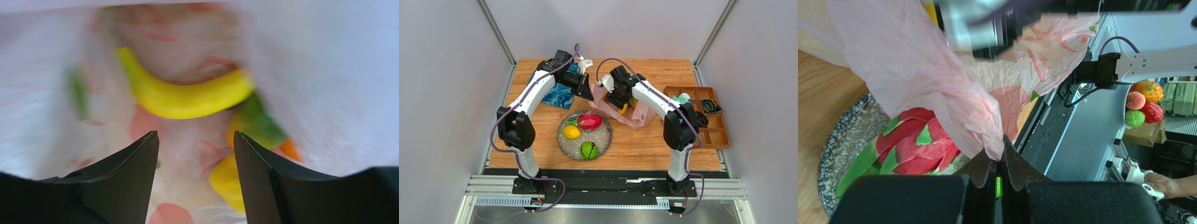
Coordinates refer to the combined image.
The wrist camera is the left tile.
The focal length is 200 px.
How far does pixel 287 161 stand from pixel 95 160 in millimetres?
233

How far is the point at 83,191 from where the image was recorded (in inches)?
2.02

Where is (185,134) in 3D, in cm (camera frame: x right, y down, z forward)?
(-1.5, 2.9, 26.1)

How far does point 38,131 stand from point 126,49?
0.128 m

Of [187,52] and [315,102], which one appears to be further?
[315,102]

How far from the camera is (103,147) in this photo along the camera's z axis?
0.243 metres

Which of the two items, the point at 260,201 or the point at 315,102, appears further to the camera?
the point at 315,102

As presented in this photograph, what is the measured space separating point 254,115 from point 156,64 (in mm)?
130

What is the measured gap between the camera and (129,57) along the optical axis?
0.201 metres

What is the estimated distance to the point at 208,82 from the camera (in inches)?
8.75

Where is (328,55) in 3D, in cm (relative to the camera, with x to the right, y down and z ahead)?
(16.8, -7.1, 25.5)

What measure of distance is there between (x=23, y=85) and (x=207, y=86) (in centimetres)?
17.7

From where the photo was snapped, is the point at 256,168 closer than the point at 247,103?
Yes

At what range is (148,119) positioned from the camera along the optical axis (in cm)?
24.0

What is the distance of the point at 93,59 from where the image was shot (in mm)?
194

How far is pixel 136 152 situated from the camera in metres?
0.099

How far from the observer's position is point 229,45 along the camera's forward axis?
0.219 meters
